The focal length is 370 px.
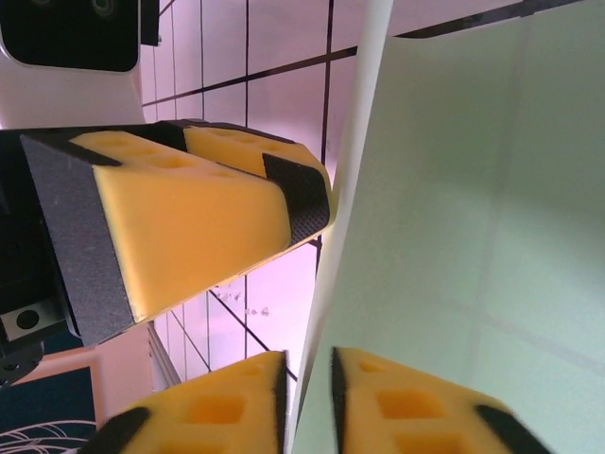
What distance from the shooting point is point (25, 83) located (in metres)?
0.117

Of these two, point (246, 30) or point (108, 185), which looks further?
point (246, 30)

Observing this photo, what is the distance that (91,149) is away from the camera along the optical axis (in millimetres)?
89

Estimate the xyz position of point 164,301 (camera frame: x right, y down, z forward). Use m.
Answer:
(-0.030, 0.015, 0.082)

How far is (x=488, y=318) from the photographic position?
0.430 ft

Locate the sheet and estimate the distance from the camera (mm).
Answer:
(455, 189), 137 mm

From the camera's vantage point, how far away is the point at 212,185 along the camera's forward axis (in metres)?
0.080

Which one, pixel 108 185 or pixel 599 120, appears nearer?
pixel 108 185

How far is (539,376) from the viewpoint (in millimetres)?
118

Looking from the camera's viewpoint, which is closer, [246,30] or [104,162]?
[104,162]

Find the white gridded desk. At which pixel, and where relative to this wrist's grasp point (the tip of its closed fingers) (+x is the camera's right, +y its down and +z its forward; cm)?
(284, 57), offset (-1.3, -14.0, 13.4)

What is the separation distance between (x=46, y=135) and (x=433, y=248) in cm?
13.3

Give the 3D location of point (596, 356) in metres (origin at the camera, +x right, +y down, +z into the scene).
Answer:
(0.083, 0.035, 0.104)

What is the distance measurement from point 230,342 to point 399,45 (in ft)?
0.976

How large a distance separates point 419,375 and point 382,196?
0.106m

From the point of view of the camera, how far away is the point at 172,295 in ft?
0.270

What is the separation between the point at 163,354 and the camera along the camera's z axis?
2.152 feet

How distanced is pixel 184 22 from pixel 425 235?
1.174ft

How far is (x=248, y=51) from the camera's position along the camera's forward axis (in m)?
0.266
